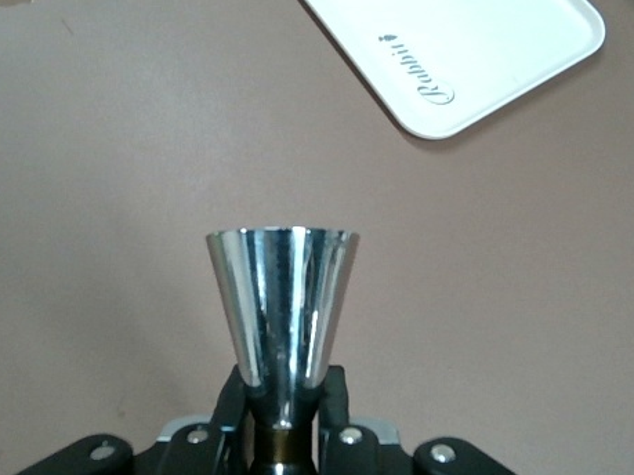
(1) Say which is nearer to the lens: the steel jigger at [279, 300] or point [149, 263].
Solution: The steel jigger at [279, 300]
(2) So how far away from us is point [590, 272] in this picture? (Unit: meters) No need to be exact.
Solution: 0.41 m
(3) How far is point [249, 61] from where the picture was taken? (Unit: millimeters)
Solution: 460 mm
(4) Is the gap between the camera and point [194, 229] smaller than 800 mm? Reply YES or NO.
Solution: YES
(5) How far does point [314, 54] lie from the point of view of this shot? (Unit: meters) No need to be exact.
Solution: 0.46 m
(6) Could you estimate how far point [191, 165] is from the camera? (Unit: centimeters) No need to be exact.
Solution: 43 cm
